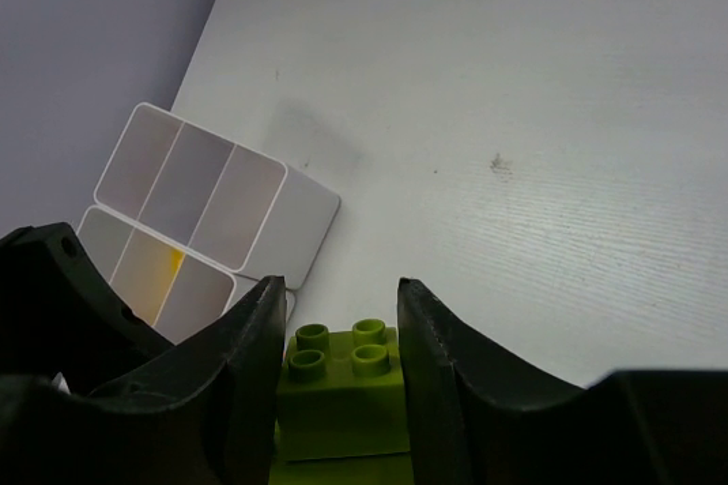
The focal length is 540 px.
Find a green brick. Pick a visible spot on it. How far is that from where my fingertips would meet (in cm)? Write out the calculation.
Where the fingertips would meet: at (341, 289), depth ≈ 14.9 cm
Green brick: at (340, 399), depth ≈ 12.6 cm
Forward = object depth - fingertip depth = 12.6 - 14.9 = -2.3 cm
Right of the fingertips ≈ 0.0 cm
Down from the fingertips ≈ 2.3 cm
Straight-line distance = √(forward² + right² + down²) = √((-2.3)² + 0.0² + 2.3²) = 3.3 cm
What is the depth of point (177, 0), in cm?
73.4
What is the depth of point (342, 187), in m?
0.470
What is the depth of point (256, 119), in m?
0.579
